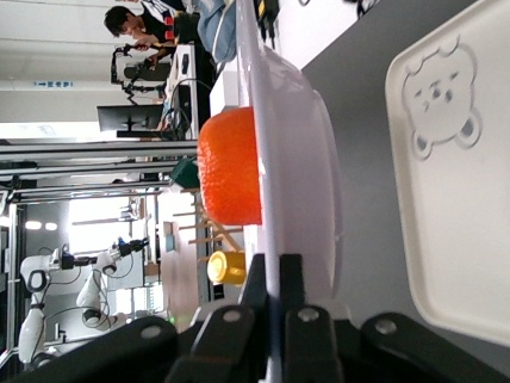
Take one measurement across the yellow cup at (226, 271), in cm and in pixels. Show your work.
True size ≈ 6.3 cm
Edges: (226, 252), (226, 283)
Apparent size = 283 − 252 = 31 px
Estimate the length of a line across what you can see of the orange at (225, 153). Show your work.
True size ≈ 4.7 cm
Edges: (223, 112), (231, 223)
Apparent size = √((231 − 223)² + (223 − 112)²) = 111 px
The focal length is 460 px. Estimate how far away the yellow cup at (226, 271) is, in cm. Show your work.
Distance from the camera = focal length × true size ÷ apparent size = 460 × 6.3 ÷ 31 = 93.5 cm
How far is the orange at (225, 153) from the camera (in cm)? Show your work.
Distance from the camera = focal length × true size ÷ apparent size = 460 × 4.7 ÷ 111 = 19.5 cm
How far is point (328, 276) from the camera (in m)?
0.161
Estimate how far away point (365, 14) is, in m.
0.570
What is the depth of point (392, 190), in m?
0.520
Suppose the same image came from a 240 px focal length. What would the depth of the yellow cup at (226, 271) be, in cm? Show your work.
Distance from the camera = focal length × true size ÷ apparent size = 240 × 6.3 ÷ 31 = 48.8 cm
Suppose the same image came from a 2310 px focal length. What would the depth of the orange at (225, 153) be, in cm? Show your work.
Distance from the camera = focal length × true size ÷ apparent size = 2310 × 4.7 ÷ 111 = 97.8 cm
